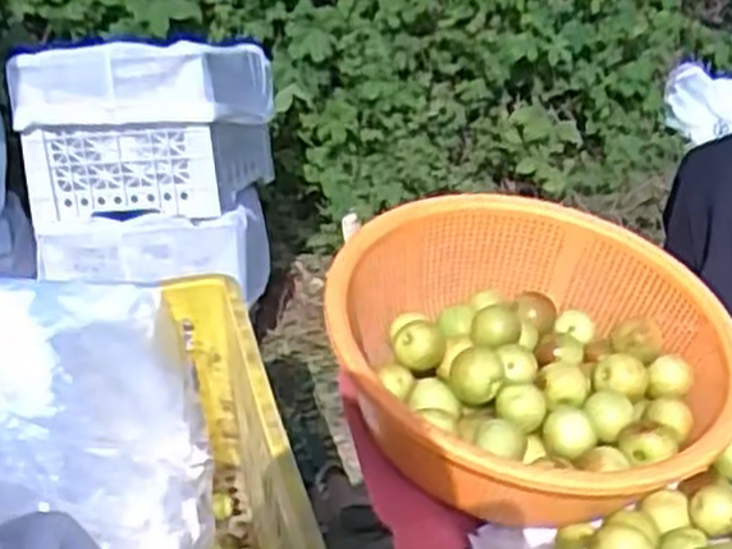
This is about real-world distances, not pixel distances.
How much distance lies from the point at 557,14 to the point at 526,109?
0.22 metres

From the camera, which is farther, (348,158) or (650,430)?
(348,158)

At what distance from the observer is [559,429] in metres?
0.58

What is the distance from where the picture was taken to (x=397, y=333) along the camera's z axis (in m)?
0.65

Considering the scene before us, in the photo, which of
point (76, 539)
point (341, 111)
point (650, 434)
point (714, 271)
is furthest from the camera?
point (341, 111)

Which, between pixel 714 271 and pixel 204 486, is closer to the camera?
pixel 714 271

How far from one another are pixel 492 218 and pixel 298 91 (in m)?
1.39

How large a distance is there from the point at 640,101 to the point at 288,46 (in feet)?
2.46

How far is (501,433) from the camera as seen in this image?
0.56 metres

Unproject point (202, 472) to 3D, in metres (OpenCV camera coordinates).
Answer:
(-0.183, 0.224, 1.087)

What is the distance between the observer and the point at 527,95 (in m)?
2.13

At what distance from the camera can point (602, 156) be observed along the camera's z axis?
6.920 ft

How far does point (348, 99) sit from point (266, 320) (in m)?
0.62

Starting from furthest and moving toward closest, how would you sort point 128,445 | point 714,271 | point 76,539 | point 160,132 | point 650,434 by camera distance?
point 160,132, point 128,445, point 714,271, point 650,434, point 76,539

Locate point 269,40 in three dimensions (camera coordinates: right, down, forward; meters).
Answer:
(-0.205, -0.499, 2.068)

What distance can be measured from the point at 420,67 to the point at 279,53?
12.08 inches

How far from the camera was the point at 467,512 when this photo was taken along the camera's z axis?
0.58 m

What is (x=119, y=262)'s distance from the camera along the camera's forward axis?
1.41 meters

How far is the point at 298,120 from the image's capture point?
2075 millimetres

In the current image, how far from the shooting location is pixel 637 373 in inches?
24.59

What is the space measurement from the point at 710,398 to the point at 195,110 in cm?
99.1

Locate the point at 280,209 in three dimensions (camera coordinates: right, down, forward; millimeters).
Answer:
(-181, -140, 2068)
